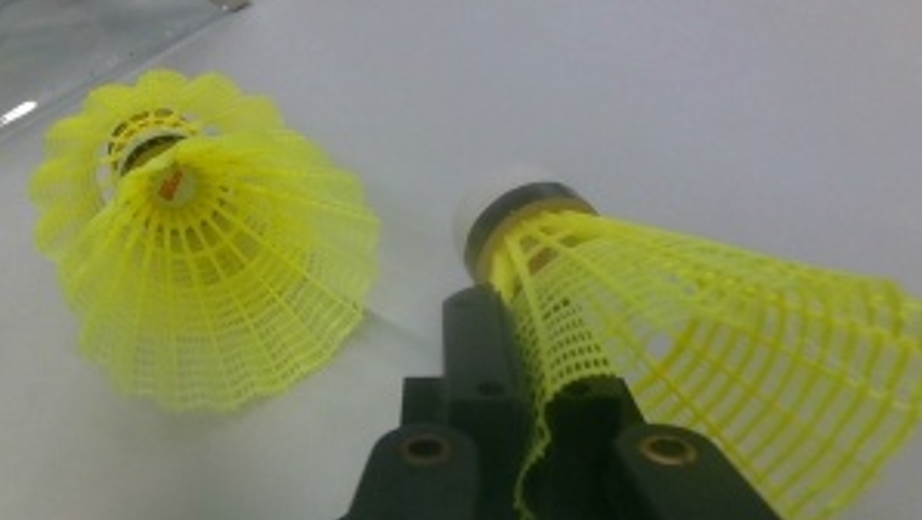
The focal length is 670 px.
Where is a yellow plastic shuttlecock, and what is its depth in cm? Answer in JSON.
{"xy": [775, 354], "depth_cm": 10.6}
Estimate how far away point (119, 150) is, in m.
0.17
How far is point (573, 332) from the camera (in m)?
0.09
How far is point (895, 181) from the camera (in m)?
0.18
